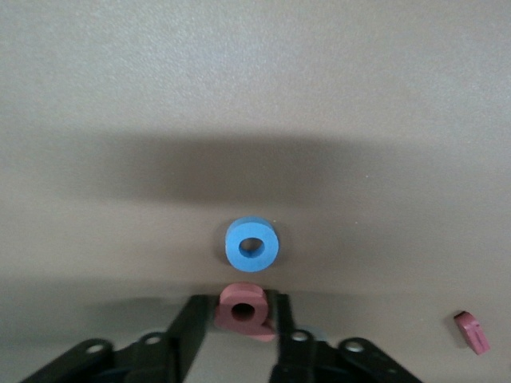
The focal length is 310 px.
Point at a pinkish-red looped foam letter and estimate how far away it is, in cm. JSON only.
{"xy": [242, 310], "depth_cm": 15.7}
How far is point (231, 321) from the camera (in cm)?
15.3
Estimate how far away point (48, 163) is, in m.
0.129
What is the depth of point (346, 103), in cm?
13.6
